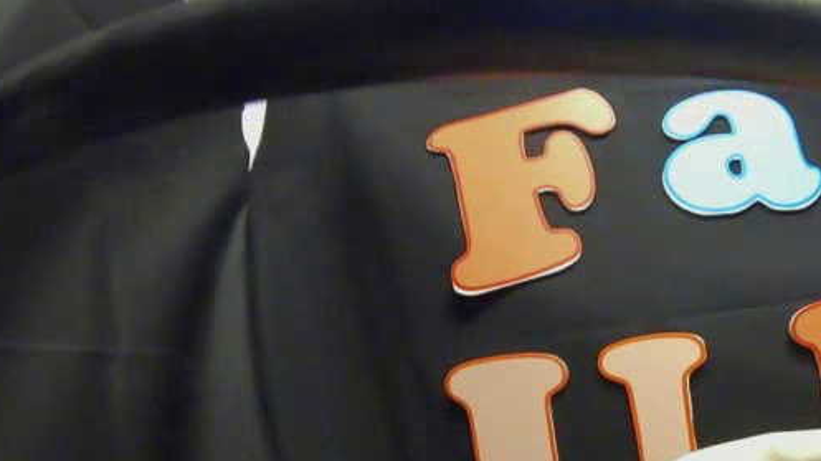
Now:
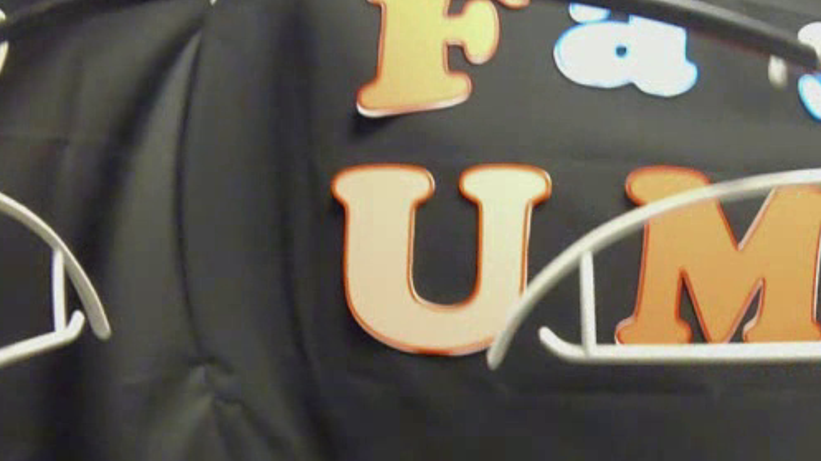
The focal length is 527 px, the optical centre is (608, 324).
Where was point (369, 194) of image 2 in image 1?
[491, 390]
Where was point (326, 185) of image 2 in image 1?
[437, 383]
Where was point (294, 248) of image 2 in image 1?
[412, 450]
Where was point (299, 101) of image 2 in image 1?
[383, 285]
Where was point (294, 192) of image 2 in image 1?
[400, 389]
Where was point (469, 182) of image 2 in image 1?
[609, 361]
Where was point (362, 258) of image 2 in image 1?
out of view
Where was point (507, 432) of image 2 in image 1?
out of view
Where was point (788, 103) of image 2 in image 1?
out of view
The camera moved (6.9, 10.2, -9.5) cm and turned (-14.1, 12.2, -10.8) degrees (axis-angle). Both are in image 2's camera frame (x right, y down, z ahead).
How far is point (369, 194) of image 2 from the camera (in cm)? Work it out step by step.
Match in image 1: (491, 390)
Lens distortion: too large to triangulate
Depth ≈ 64.9 cm
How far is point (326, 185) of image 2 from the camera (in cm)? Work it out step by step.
Match in image 1: (437, 383)
Lens distortion: too large to triangulate
Depth ≈ 65.6 cm
